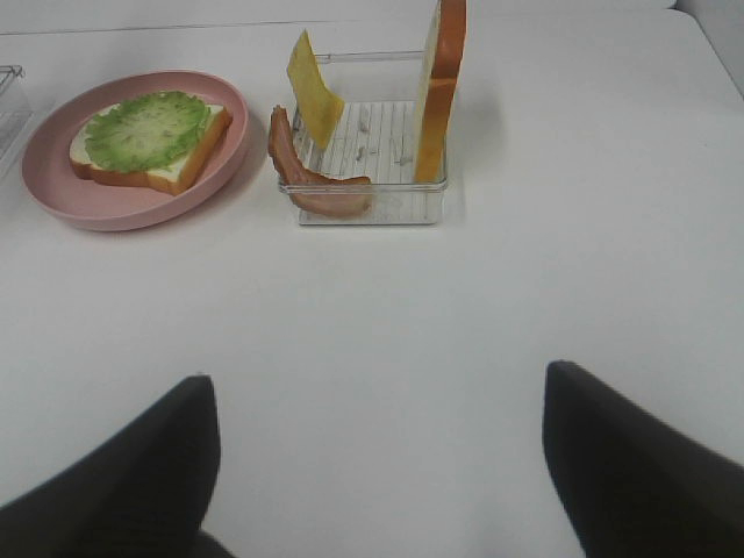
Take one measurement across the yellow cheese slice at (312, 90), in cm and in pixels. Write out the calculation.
Actual size ≈ 8.7 cm
Edge pixels: (292, 50), (333, 131)
Apparent size = √((333 − 292)² + (131 − 50)²) = 91 px
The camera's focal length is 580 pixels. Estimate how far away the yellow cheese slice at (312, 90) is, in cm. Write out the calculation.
Depth = focal length × actual size / apparent size = 580 × 8.7 / 91 = 55.5 cm
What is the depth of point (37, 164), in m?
0.522
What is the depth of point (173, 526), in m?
0.093
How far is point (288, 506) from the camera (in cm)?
33.9
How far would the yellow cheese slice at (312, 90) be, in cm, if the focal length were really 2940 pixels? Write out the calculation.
Depth = focal length × actual size / apparent size = 2940 × 8.7 / 91 = 281.1 cm
